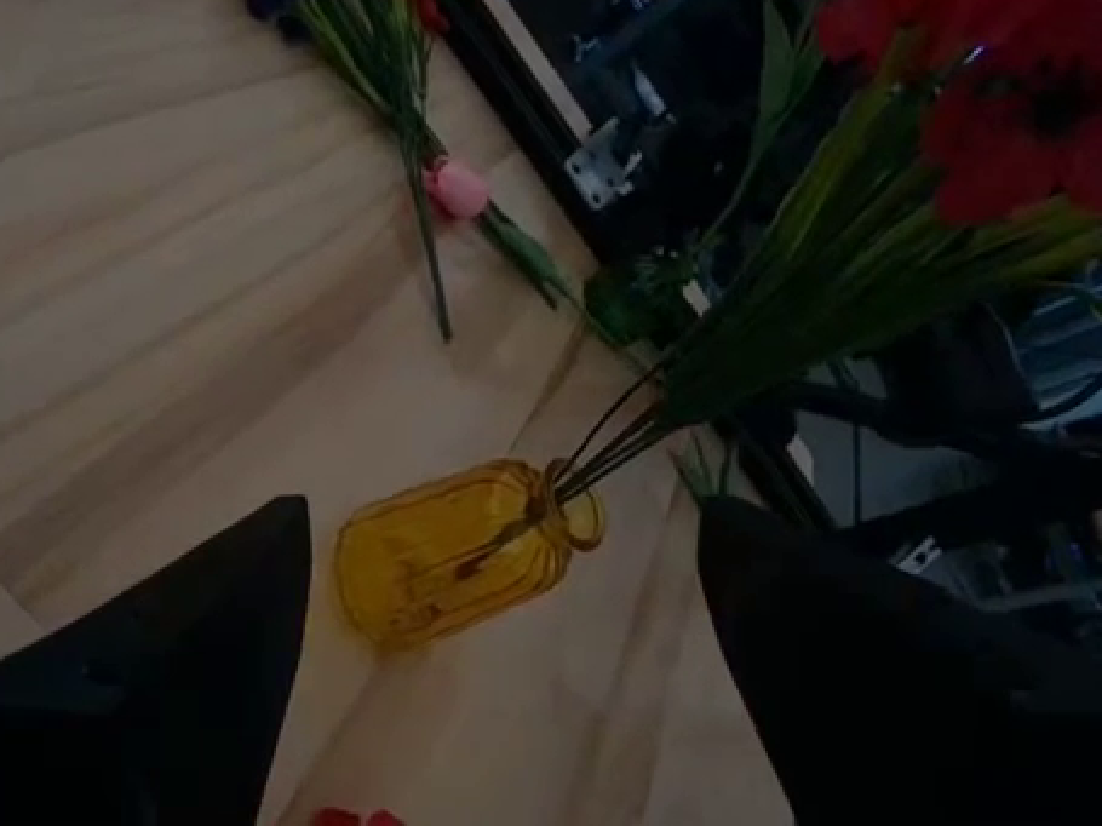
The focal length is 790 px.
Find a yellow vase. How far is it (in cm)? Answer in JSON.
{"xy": [456, 548], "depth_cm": 30.9}
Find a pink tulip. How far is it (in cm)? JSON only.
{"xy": [456, 185], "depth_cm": 52.0}
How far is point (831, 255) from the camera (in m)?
0.175
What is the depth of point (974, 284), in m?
0.165
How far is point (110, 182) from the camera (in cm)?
34.0
